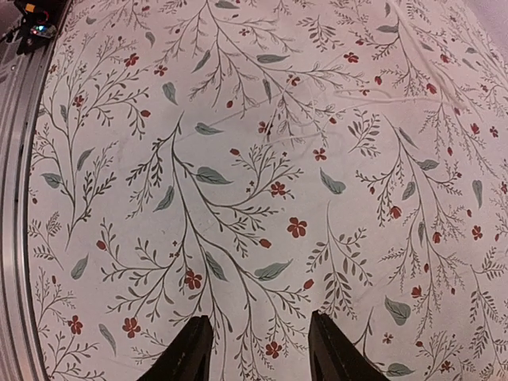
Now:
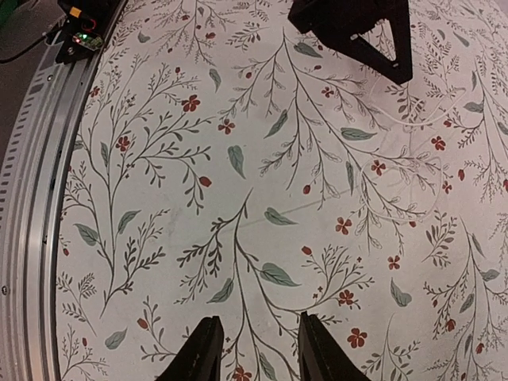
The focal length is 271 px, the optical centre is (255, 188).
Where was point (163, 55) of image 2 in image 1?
[108, 29]
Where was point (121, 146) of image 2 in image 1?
[77, 103]
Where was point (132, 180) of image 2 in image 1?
[87, 126]
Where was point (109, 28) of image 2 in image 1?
[61, 18]
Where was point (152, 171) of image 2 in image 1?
[102, 115]
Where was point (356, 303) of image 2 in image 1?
[289, 193]
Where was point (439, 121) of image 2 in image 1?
[351, 41]
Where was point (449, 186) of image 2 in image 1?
[366, 90]
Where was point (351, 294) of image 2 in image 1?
[282, 185]
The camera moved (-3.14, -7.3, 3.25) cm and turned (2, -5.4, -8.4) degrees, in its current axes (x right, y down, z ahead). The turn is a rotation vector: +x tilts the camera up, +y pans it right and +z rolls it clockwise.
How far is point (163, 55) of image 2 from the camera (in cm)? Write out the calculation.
In image 1: (108, 29)
Lens distortion: too large to triangulate
Depth by eye ≈ 27.1 cm
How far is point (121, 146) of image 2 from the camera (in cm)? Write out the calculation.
In image 1: (77, 103)
Lens distortion: too large to triangulate
Depth by eye ≈ 24.0 cm
